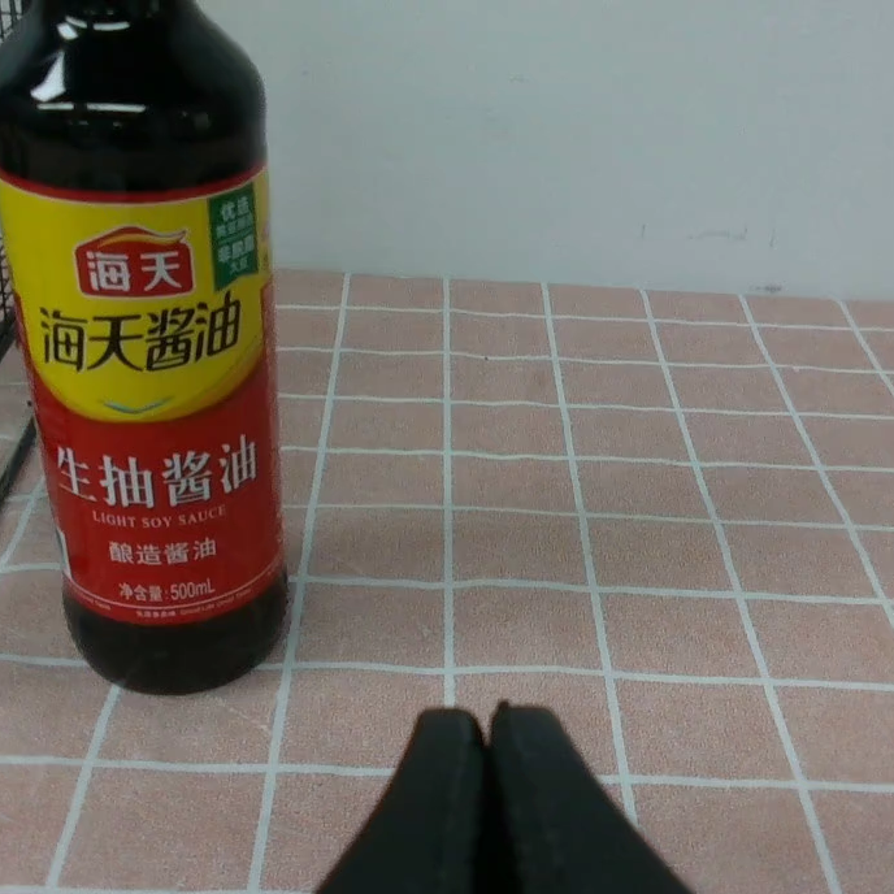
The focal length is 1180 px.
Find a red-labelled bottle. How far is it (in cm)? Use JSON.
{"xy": [121, 89], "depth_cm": 22.0}
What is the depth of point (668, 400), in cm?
49.6
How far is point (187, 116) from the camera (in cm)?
22.5
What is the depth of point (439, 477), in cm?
43.3
